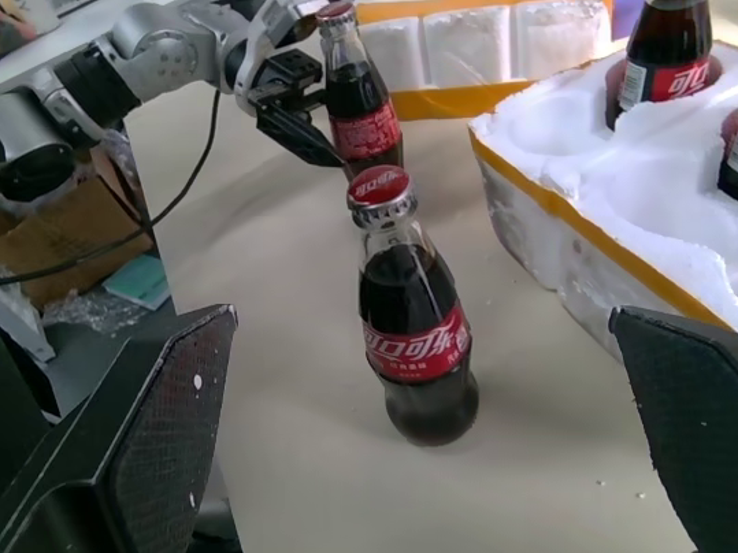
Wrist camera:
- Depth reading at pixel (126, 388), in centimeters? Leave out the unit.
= 6.5
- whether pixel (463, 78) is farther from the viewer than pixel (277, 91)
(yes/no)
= Yes
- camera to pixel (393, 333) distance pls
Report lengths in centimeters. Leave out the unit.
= 25.3
